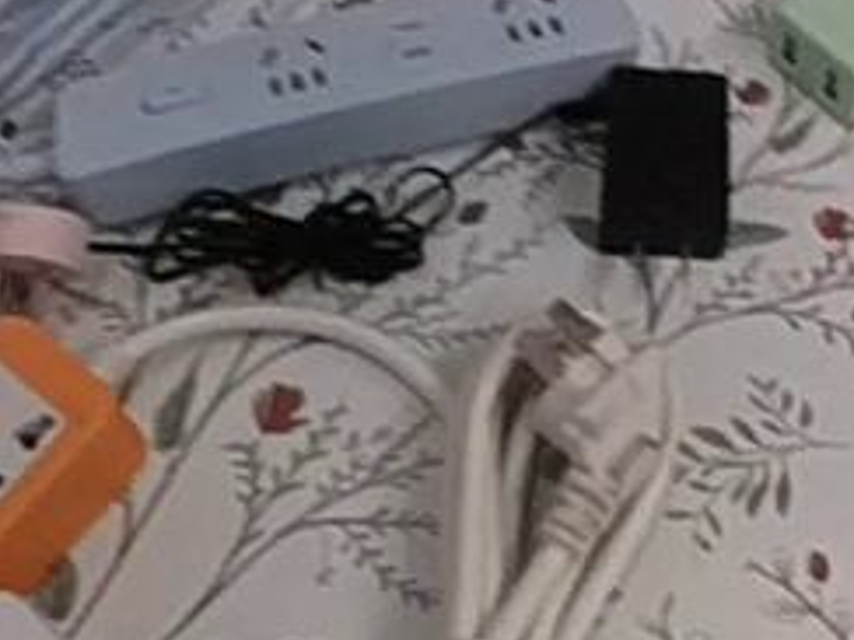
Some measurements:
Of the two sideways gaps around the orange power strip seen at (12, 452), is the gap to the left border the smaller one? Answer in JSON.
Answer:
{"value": "yes"}
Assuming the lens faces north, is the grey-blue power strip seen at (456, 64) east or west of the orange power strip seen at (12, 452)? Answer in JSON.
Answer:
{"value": "east"}
